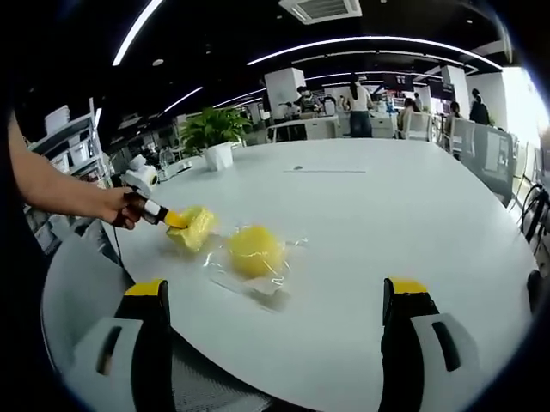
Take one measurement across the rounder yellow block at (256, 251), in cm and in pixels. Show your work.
True size: about 7.8 cm
Endpoints: (230, 255), (282, 248)
Apparent size = sqrt((282 - 230)^2 + (255 - 248)^2) = 52 px
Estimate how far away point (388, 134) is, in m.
2.406
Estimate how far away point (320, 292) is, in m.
0.202
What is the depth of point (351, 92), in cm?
215.8
